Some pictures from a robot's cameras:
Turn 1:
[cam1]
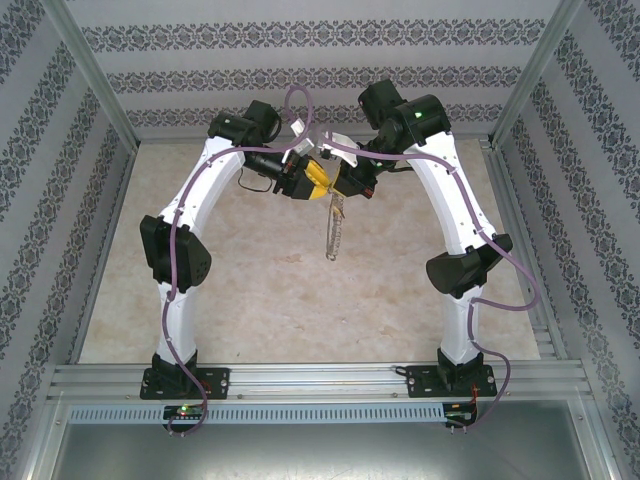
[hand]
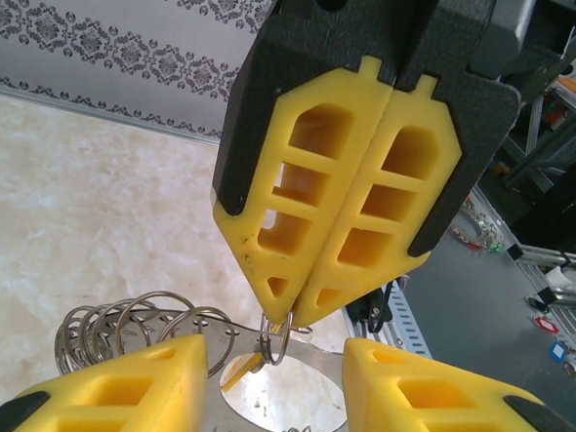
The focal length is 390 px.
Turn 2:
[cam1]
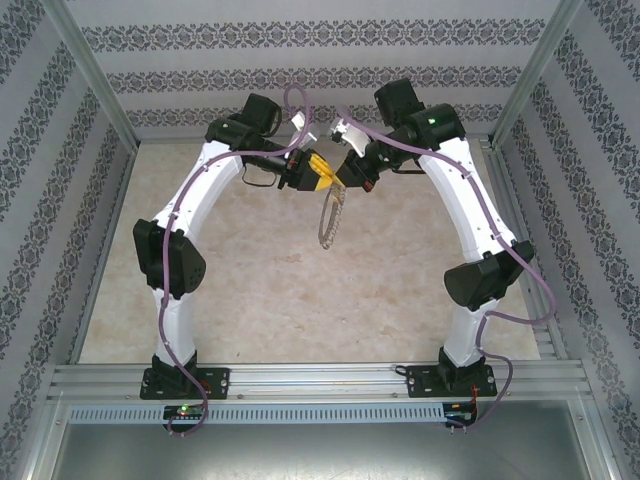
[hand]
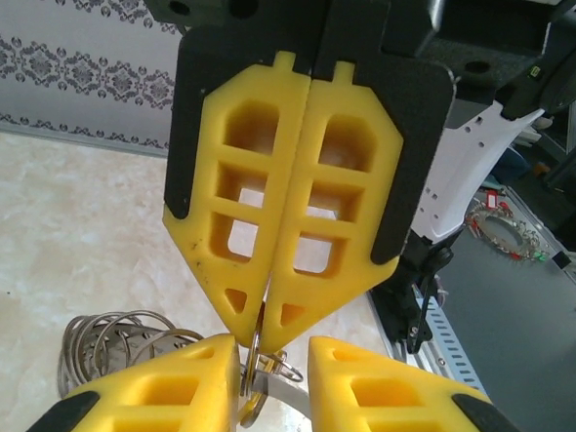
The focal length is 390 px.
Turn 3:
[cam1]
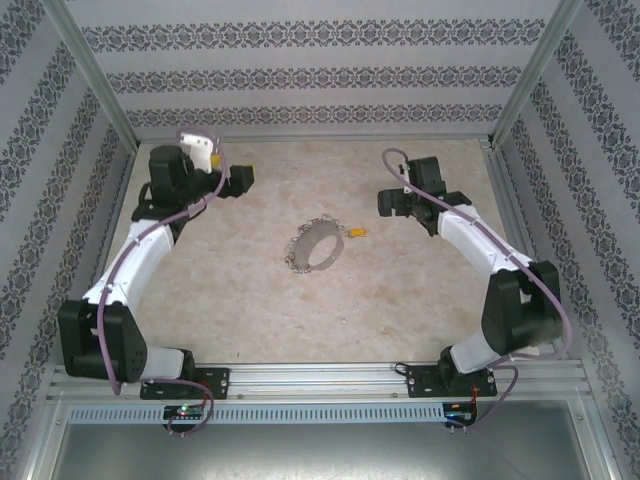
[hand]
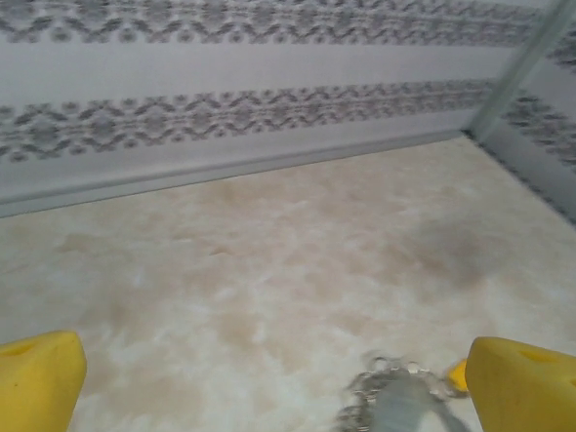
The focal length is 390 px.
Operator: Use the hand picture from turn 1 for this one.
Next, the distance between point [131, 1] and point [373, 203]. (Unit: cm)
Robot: Straight line: 61.2 centimetres.
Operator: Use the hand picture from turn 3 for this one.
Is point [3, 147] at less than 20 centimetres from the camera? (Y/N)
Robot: N.
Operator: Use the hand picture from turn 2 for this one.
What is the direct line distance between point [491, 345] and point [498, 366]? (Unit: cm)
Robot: Looks like 3.3 centimetres.
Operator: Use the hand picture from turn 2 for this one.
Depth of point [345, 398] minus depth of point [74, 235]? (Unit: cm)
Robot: That's about -40.0 centimetres.
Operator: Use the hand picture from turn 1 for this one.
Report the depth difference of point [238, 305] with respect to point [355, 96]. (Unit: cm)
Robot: I'd say 39.2 centimetres.
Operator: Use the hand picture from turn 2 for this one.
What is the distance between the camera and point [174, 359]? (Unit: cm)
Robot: Close to 7.6 centimetres.
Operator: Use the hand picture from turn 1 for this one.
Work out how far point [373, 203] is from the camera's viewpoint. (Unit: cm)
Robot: Estimated at 9.3 centimetres.
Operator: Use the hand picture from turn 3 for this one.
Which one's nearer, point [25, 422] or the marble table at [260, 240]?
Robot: Point [25, 422] is the nearer one.
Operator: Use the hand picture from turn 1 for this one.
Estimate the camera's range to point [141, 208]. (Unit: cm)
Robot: Its depth is about 49.7 centimetres.
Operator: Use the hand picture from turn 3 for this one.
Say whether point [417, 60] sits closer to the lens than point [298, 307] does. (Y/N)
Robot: N.
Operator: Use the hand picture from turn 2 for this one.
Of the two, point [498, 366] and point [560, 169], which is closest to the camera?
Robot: Point [498, 366] is closest.
